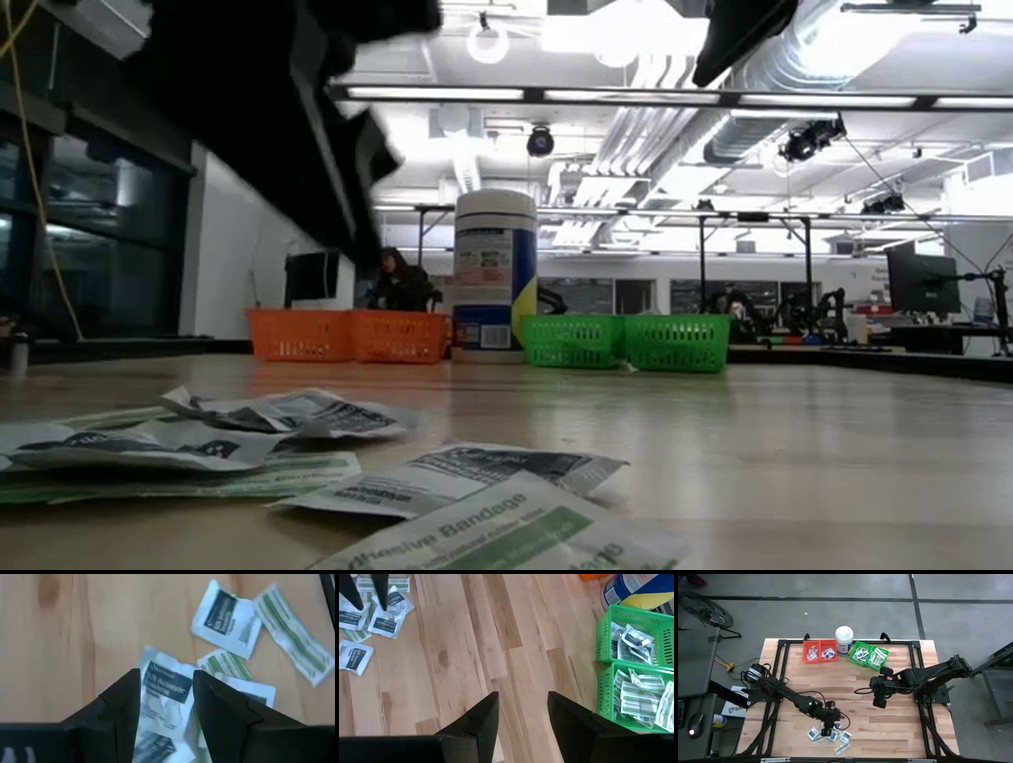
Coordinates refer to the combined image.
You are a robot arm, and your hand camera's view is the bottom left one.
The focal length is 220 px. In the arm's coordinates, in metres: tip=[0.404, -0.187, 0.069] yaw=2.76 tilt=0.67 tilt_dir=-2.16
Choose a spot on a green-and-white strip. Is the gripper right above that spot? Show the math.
Green-and-white strip: pixel (294, 634)
Going straight down, the gripper lands at: (153, 691)
Error right in the picture ≈ 0.126 m
Error up in the picture ≈ 0.051 m
Picture right, in the arm's axes = (cos(yaw), sin(yaw)) = (cos(2.76), sin(2.76)) = (-0.928, 0.372)
Picture up, in the arm's axes = (-sin(yaw), cos(yaw)) = (-0.372, -0.928)
Move = error right × picture right + error up × picture up = 0.126 × (-0.928, 0.372) + 0.051 × (-0.372, -0.928) = (-0.136, 0.000) m
Goal = tip + move = (0.404, -0.187) + (-0.136, 0.000) = (0.268, -0.187) m
Length of the move = √((-0.136)² + 0.000²) = 0.136 m
Lined up (within 0.02 m)? 0.136 ≥ 0.02, so no
